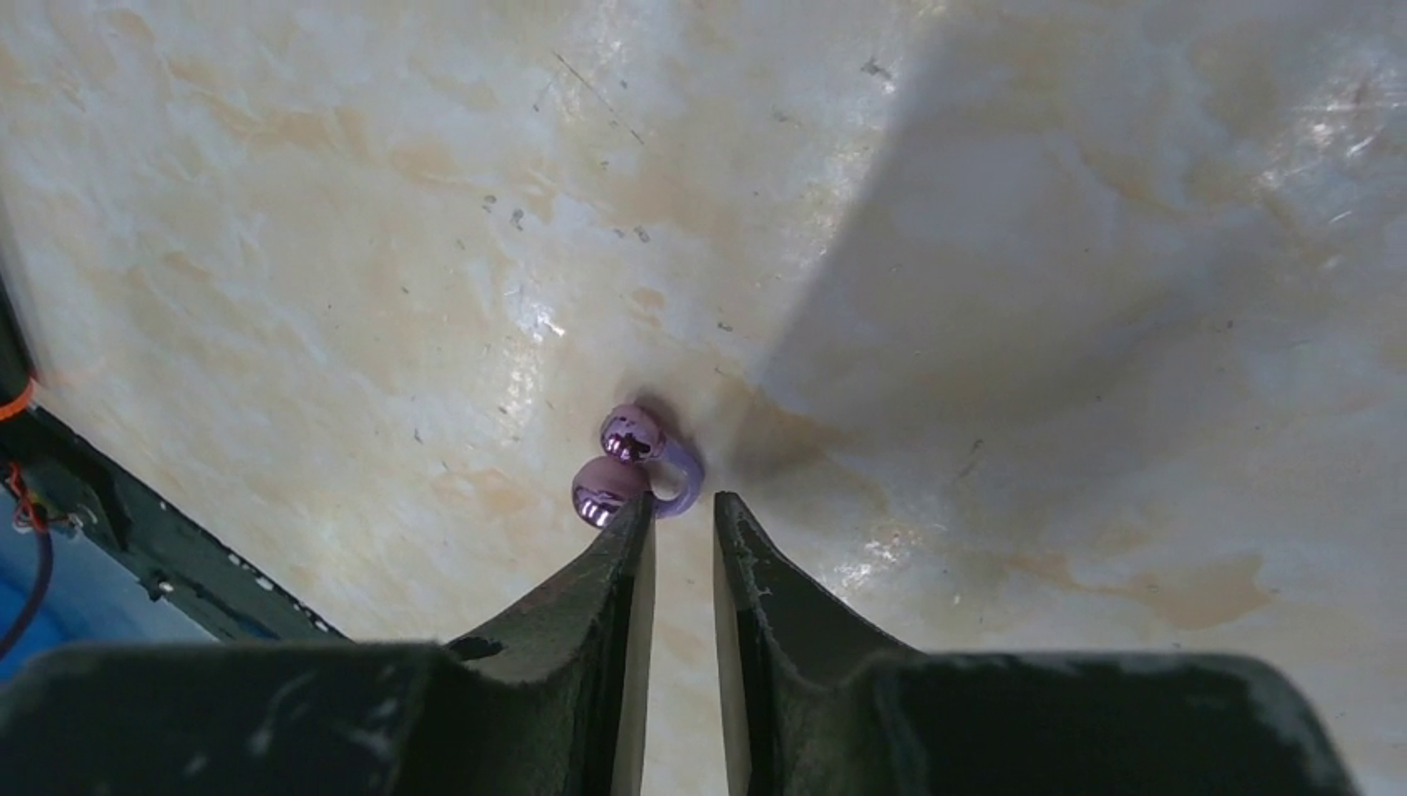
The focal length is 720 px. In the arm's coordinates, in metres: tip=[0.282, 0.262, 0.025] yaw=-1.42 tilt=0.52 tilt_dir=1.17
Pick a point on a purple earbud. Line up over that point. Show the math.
Purple earbud: pixel (613, 480)
Spot straight below the gripper: (702, 478)
Error right in the image ~ -0.017 m
Error up in the image ~ 0.001 m
Image right, in the arm's axes = (cos(yaw), sin(yaw)) = (cos(-1.42), sin(-1.42)) = (0.150, -0.989)
Image up, in the arm's axes = (-sin(yaw), cos(yaw)) = (0.989, 0.150)
Move = error right * image right + error up * image up = -0.017 * (0.150, -0.989) + 0.001 * (0.989, 0.150) = (-0.002, 0.017) m
Goal = tip + move = (0.282, 0.262) + (-0.002, 0.017) = (0.280, 0.279) m
Length of the move = sqrt((-0.002)**2 + 0.017**2) = 0.017 m
Already lined up (within 0.02 m)? 0.017 < 0.02, so yes
